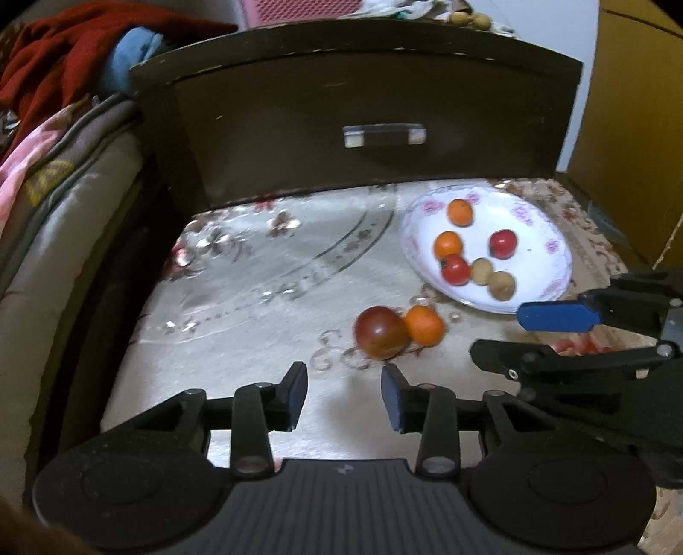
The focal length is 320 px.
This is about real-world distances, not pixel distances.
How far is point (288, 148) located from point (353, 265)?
0.157 m

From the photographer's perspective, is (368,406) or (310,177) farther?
(310,177)

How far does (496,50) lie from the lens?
0.798 ft

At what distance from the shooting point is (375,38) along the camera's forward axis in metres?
0.239

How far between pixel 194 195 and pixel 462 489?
40.8 centimetres

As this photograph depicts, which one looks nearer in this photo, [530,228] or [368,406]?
[368,406]

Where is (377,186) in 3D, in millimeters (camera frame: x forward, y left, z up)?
(379, -41, 136)

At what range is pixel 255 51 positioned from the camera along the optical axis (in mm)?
236

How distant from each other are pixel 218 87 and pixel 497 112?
0.323 meters

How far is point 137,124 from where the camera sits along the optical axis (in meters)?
0.287

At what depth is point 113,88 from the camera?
0.793 ft

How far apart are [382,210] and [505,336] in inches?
7.84

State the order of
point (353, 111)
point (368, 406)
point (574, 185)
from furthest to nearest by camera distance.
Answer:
1. point (574, 185)
2. point (353, 111)
3. point (368, 406)

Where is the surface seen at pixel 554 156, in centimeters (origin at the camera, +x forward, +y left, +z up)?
(35.3, -30.6, 20.3)

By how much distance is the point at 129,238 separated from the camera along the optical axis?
0.290 meters

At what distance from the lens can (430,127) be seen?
0.325 metres

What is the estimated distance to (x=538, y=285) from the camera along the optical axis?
0.273m

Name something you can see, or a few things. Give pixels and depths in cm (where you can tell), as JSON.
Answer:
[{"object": "dark red tomato", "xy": [381, 332], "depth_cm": 23.3}, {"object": "small orange", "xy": [423, 325], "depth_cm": 24.2}, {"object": "clear handle", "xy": [384, 135]}, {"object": "white flowered plate", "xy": [542, 238], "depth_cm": 29.8}]
